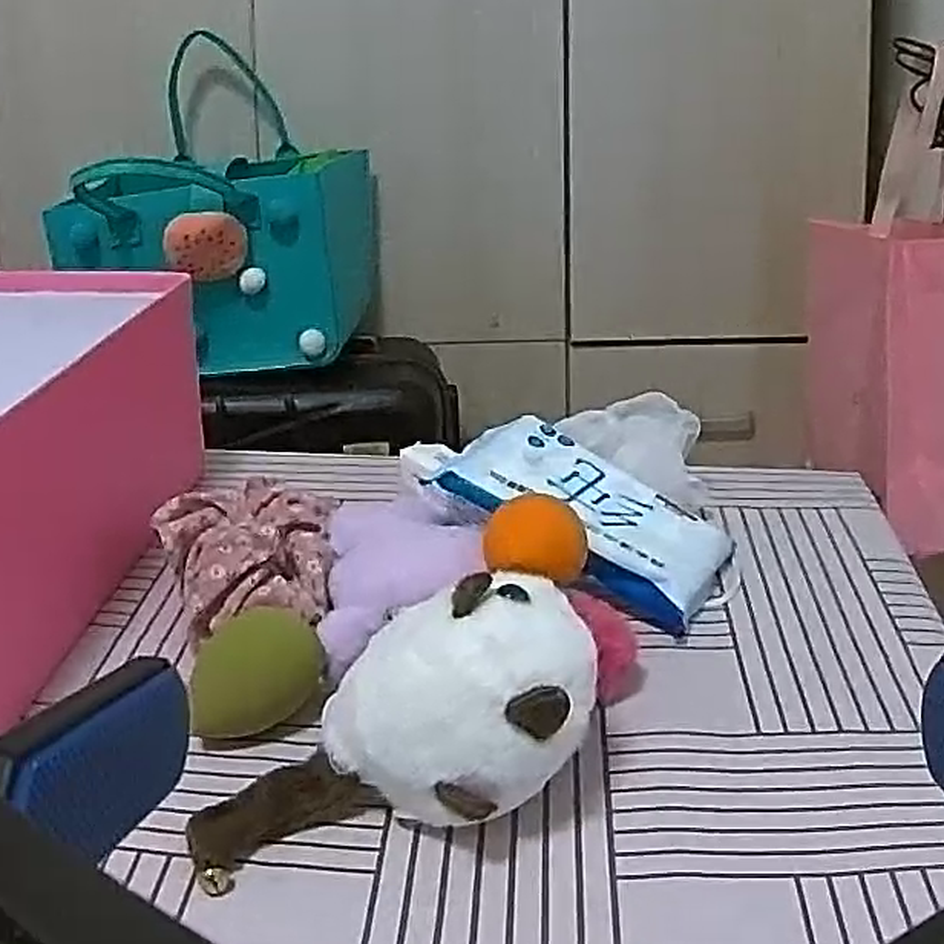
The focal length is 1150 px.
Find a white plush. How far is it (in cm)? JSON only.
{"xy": [465, 704], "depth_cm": 31.1}
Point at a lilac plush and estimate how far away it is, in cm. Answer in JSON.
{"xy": [397, 555], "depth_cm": 44.2}
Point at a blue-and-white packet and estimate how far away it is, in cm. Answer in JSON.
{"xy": [601, 521], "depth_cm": 46.7}
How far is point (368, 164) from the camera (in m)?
1.199
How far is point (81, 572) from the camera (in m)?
0.433
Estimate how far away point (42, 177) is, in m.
1.216
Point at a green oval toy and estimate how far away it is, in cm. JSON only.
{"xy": [255, 684], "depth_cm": 37.1}
